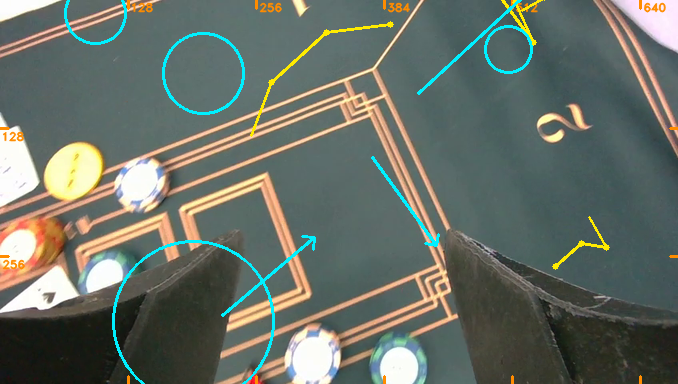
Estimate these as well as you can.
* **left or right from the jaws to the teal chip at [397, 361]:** right
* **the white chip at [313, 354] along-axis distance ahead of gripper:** 7 millimetres
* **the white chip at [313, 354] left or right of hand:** left
